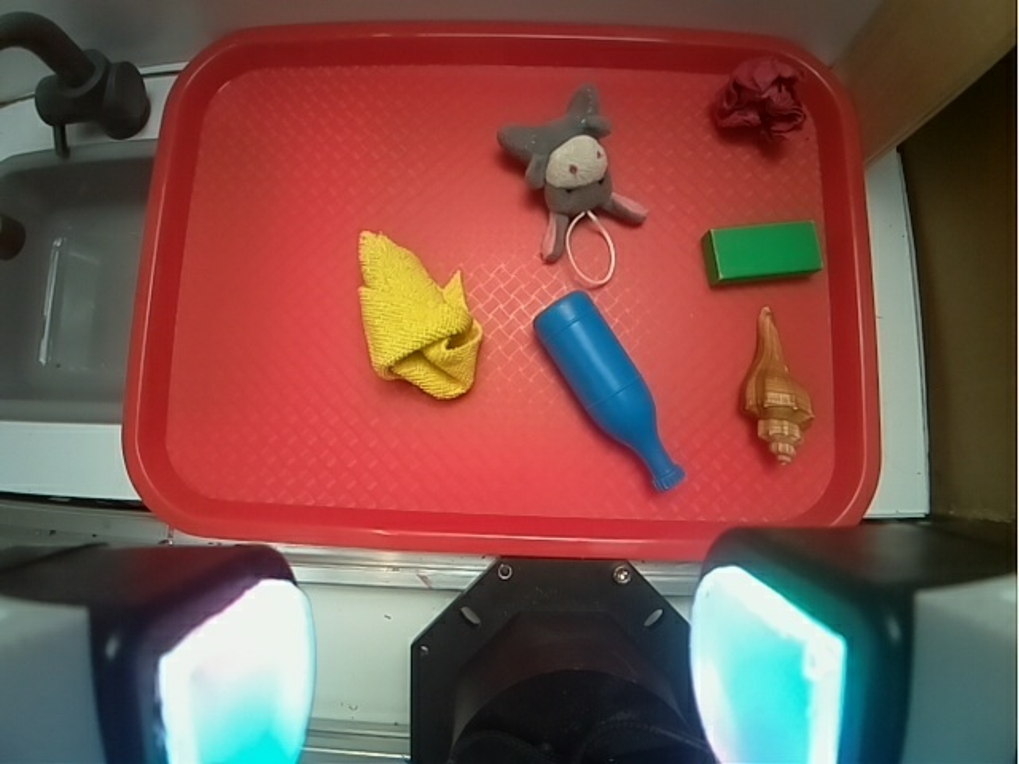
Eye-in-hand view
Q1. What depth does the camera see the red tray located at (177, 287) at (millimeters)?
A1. approx. 301 millimeters

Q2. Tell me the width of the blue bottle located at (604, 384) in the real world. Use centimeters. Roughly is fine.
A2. approx. 3 centimeters

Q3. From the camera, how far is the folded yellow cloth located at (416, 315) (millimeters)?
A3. approx. 269 millimeters

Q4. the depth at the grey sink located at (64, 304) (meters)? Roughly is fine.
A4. approx. 0.30 meters

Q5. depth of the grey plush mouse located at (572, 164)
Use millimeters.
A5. approx. 273 millimeters

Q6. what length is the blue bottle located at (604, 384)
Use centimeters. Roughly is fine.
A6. approx. 11 centimeters

